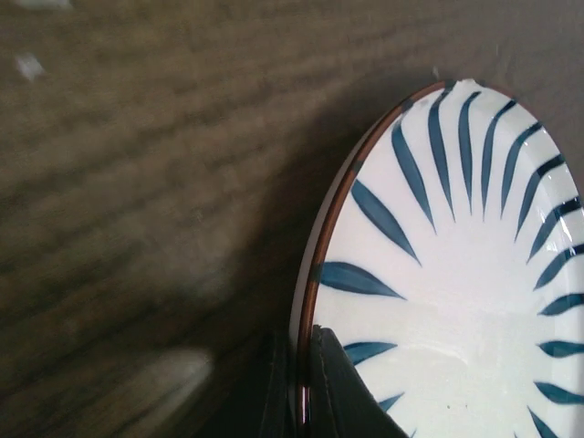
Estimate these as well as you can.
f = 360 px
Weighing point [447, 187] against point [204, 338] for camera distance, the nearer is point [204, 338].
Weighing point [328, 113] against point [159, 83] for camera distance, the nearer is point [159, 83].
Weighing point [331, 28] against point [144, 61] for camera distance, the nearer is point [144, 61].
